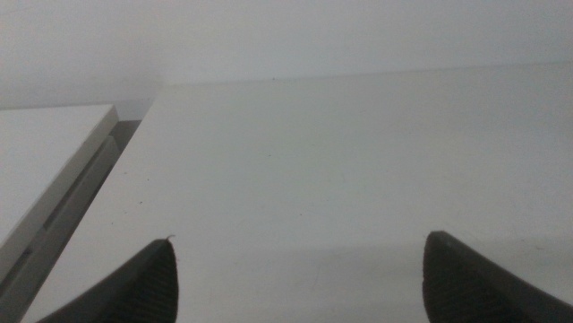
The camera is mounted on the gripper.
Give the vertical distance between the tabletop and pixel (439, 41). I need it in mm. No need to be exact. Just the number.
50

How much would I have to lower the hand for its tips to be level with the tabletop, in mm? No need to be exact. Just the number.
155

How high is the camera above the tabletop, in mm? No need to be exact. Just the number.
247

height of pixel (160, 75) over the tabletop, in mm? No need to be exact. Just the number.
23

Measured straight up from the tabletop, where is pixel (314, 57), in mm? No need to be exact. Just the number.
37

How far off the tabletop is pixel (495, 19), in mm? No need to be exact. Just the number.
77

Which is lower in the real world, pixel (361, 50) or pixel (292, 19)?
pixel (361, 50)

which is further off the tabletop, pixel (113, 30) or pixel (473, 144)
pixel (113, 30)

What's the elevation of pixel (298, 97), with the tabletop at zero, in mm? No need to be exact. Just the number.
0

